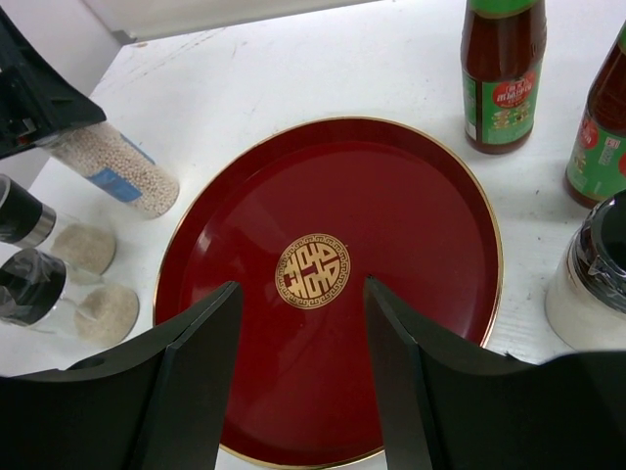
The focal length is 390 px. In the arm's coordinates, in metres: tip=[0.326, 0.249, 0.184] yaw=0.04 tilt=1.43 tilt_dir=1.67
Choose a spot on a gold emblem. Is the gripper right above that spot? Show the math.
Gold emblem: pixel (313, 269)
Where the gripper would land: (391, 371)
Error right in the image ≈ -0.058 m
Error up in the image ≈ 0.090 m
Image right, in the arm's axes = (cos(yaw), sin(yaw)) = (cos(0.04), sin(0.04)) = (0.999, 0.040)
Image up, in the arm's axes = (-sin(yaw), cos(yaw)) = (-0.040, 0.999)
Move = error right × image right + error up × image up = -0.058 × (0.999, 0.040) + 0.090 × (-0.040, 0.999) = (-0.062, 0.088) m
New position = tip + move = (0.326, 0.249) + (-0.062, 0.088) = (0.264, 0.337) m
Distance to move = √((-0.062)² + 0.088²) = 0.108 m
Lined up (within 0.02 m)? 0.108 ≥ 0.02, so no
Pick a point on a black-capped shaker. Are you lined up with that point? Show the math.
Black-capped shaker: pixel (587, 294)
Where the gripper would land: (391, 371)
Error right in the image ≈ 0.114 m
Error up in the image ≈ 0.010 m
Image right, in the arm's axes = (cos(yaw), sin(yaw)) = (cos(0.04), sin(0.04)) = (0.999, 0.040)
Image up, in the arm's axes = (-sin(yaw), cos(yaw)) = (-0.040, 0.999)
Move = error right × image right + error up × image up = 0.114 × (0.999, 0.040) + 0.010 × (-0.040, 0.999) = (0.113, 0.015) m
New position = tip + move = (0.326, 0.249) + (0.113, 0.015) = (0.439, 0.264) m
Distance to move = √(0.113² + 0.015²) = 0.114 m
Lined up (within 0.02 m)? 0.114 ≥ 0.02, so no
